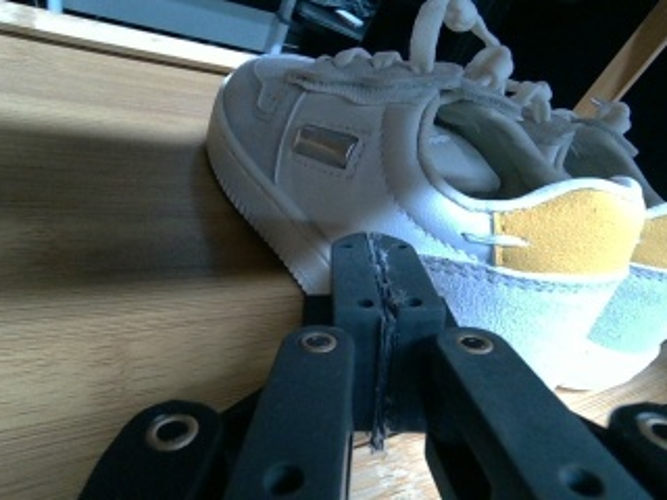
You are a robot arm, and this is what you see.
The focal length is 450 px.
depth of the point at 105,55 = 19.4 cm
the point at 244,196 depth value = 15.0 cm
spatial distance the point at 105,55 to the point at 59,305 = 13.5 cm
d(the point at 44,30, the point at 176,276) = 13.4 cm
the point at 44,30 depth value = 18.3 cm
